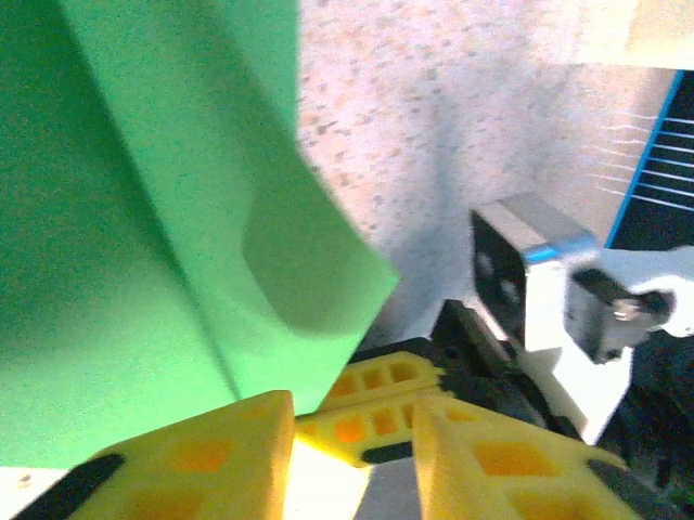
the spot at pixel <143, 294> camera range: 4 in
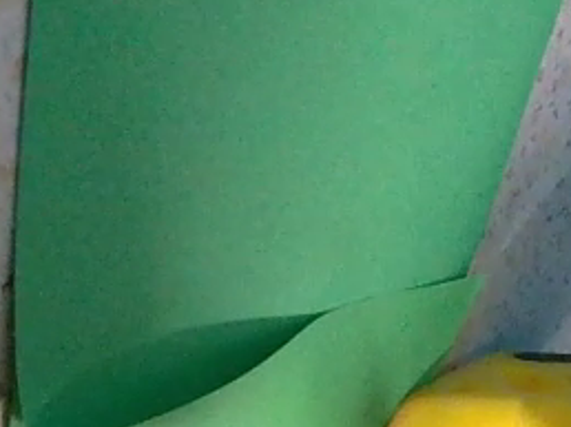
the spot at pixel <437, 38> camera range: 5 in
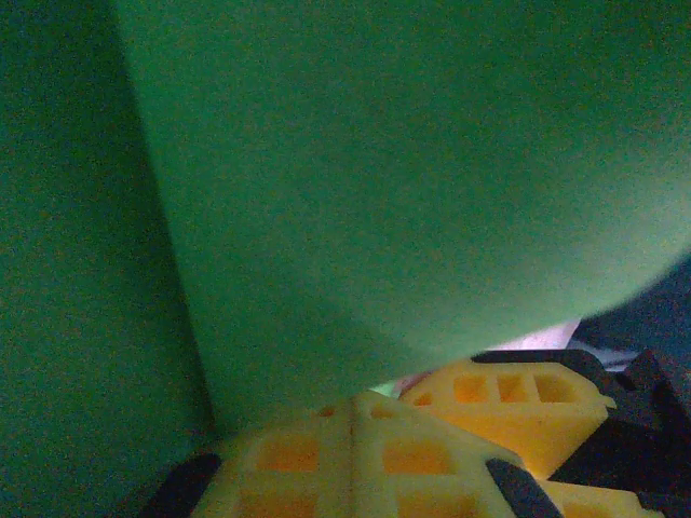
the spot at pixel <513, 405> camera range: 5 in
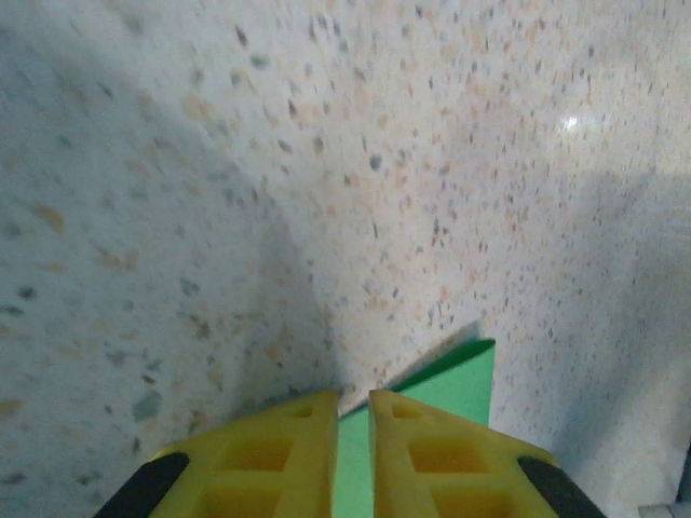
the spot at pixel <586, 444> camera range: 9 in
